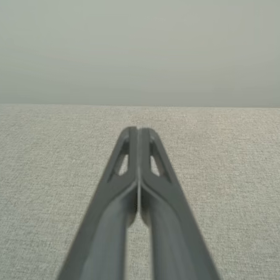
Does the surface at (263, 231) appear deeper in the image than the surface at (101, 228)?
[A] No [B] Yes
[B]
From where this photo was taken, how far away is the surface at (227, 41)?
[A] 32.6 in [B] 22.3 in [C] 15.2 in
[B]
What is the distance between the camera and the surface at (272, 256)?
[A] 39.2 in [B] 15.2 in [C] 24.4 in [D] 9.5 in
[D]
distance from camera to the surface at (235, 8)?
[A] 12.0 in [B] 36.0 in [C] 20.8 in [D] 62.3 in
[C]
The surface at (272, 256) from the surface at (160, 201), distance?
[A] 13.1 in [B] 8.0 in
[B]
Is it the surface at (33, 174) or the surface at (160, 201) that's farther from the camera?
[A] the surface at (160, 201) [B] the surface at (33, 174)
[B]
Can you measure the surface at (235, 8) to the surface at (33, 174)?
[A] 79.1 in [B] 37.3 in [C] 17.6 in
[C]
